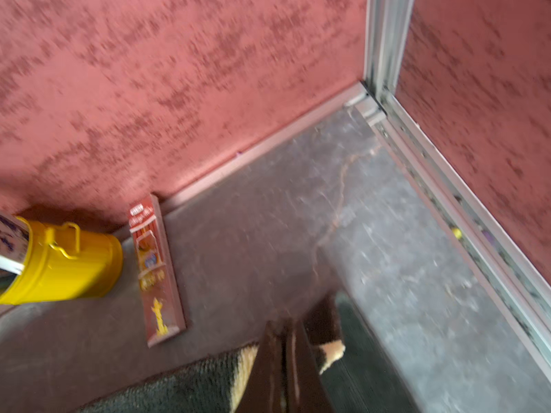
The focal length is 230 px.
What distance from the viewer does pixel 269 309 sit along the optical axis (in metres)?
0.279

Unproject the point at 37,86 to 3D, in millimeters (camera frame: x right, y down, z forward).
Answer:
(-202, -95, 202)

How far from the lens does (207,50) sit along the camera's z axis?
229mm

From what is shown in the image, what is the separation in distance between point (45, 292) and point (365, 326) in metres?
0.375

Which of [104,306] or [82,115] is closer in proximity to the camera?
[82,115]

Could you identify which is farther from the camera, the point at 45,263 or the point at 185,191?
the point at 185,191

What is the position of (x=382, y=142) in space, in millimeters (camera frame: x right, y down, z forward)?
(137, -76, 292)

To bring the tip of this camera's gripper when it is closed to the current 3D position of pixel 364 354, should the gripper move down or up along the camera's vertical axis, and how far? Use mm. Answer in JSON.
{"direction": "down", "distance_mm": 91}

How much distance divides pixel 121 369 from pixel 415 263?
0.395m

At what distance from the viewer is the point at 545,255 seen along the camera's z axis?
0.685 feet

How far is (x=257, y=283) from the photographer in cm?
29.3

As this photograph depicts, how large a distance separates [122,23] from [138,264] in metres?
0.271

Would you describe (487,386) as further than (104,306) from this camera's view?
No

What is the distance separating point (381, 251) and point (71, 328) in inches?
18.13

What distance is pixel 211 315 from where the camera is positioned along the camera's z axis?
0.302m

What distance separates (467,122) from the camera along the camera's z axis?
0.225 meters

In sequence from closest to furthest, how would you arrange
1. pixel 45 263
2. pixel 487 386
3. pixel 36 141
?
pixel 487 386, pixel 36 141, pixel 45 263

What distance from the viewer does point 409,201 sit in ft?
0.856

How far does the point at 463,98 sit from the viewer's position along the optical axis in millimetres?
218

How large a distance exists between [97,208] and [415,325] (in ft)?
1.405

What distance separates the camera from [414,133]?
0.286m

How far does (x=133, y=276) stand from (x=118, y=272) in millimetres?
28

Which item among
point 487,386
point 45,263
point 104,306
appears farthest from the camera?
point 104,306

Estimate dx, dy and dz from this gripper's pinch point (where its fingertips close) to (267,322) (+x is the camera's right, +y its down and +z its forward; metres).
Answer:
(-0.013, 0.077, 0.179)

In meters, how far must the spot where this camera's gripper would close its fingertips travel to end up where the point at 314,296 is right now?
0.182

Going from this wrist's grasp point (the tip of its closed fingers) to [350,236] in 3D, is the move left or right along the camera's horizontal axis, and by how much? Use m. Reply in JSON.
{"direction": "right", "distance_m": 0.086}

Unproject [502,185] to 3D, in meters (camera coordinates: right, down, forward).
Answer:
(0.220, -0.019, 0.216)
